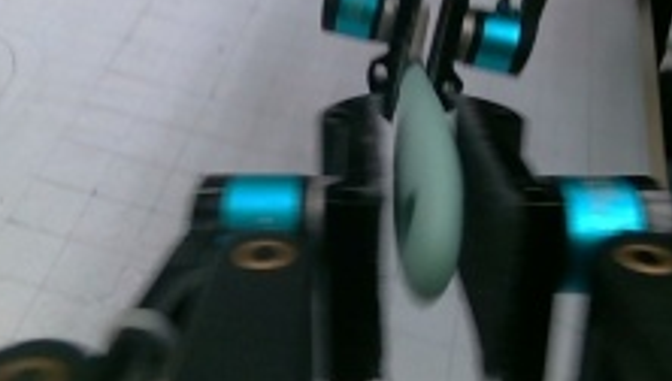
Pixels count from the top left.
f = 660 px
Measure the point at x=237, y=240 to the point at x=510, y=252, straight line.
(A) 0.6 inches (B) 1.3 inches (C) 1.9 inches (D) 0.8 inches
(B) 1.3 inches
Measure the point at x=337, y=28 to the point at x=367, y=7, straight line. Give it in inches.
0.4 inches
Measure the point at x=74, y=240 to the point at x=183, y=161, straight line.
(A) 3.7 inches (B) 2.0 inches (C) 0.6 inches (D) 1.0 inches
(B) 2.0 inches
